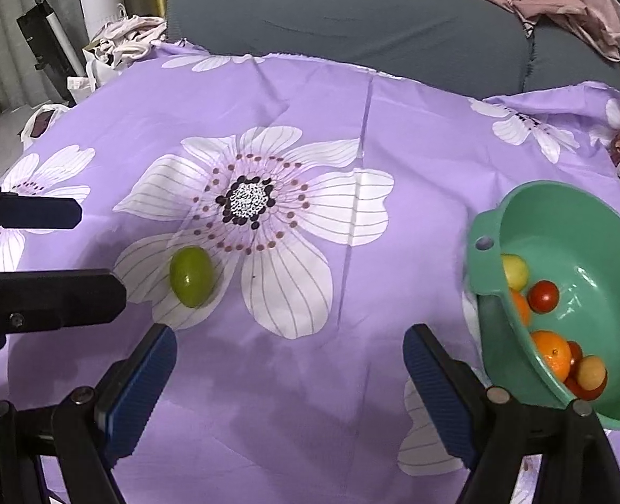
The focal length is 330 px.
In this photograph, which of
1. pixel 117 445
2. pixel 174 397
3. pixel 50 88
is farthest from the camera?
pixel 50 88

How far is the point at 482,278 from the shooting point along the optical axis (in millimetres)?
165

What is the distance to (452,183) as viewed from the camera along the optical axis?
30.4cm

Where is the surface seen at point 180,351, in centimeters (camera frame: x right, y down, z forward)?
(-8.6, 6.8, 20.0)

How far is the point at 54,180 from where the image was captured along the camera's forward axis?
0.299 metres

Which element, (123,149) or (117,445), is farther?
(123,149)

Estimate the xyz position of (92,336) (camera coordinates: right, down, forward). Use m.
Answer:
(-0.155, 0.063, 0.191)

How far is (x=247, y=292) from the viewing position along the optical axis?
9.17 inches

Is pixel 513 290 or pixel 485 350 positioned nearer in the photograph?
pixel 485 350

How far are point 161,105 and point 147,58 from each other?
1.044 feet

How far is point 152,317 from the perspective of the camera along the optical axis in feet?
0.695

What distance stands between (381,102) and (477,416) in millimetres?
429

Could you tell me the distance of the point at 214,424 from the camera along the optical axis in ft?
0.553

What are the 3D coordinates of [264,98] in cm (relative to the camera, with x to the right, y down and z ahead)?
(-5.8, -19.8, 38.7)

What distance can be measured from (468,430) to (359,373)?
0.131 m

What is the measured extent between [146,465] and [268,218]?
0.205m

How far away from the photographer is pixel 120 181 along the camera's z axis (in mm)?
293

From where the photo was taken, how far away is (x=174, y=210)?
0.265 metres

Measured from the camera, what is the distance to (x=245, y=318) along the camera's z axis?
0.221 meters

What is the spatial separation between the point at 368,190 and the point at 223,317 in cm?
15.1

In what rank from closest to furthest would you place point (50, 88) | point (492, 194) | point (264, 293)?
point (264, 293), point (492, 194), point (50, 88)

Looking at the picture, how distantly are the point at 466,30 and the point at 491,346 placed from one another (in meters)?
0.538

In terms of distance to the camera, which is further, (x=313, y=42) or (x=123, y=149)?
(x=313, y=42)
